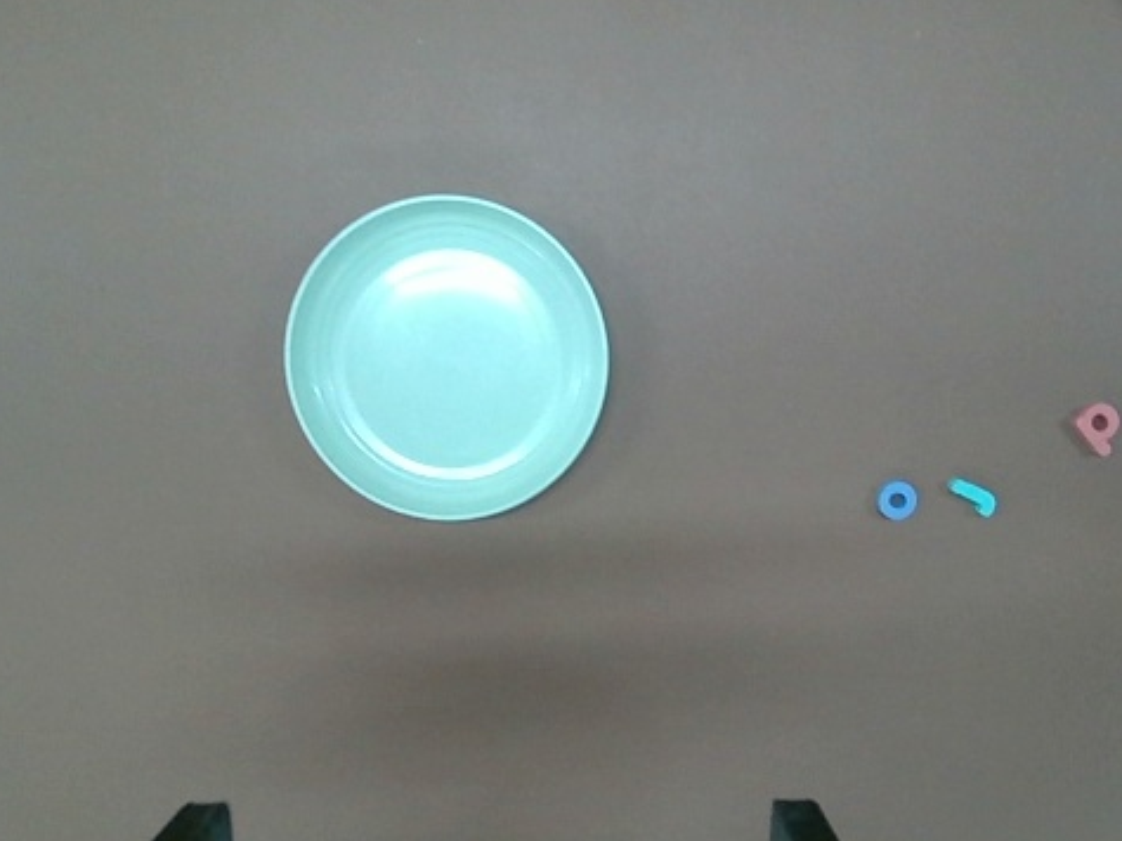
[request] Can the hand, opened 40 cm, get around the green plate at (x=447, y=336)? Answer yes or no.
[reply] Yes
